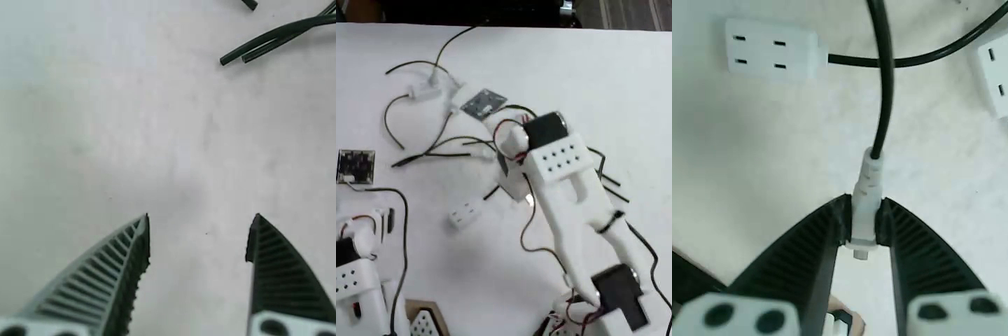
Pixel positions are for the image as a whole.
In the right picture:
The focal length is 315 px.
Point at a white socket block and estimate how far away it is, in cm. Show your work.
Position in the image: (771, 51)
Opposite edges: (726, 44), (827, 60)
Size in pixels = √((827 - 726)² + (60 - 44)²) = 102 px
Physical size ≈ 5.9 cm
Distance = focal length × physical size / size in pixels = 315 × 5.9 / 102 = 18.2 cm
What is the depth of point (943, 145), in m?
0.218
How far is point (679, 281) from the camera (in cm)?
24.5
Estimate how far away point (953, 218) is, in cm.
24.1
